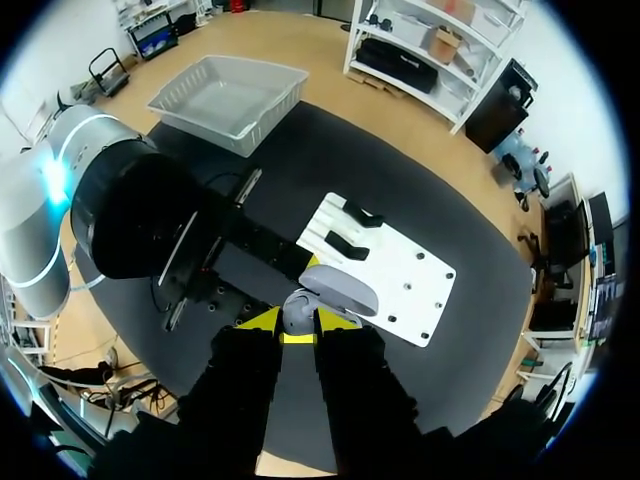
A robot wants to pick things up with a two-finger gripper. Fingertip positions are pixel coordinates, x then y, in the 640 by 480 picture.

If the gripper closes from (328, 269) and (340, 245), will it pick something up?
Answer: No

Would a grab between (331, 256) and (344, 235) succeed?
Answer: Yes

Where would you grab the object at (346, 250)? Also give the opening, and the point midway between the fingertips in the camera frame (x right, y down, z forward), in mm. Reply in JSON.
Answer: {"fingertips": [[337, 260], [349, 237]], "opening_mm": 42, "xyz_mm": [58, 24, 328]}

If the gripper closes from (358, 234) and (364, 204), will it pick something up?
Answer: Yes

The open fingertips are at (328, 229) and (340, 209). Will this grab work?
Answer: No

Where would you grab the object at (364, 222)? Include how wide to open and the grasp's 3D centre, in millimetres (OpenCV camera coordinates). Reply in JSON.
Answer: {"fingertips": [[353, 228], [364, 208]], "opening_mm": 42, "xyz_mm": [88, -25, 343]}

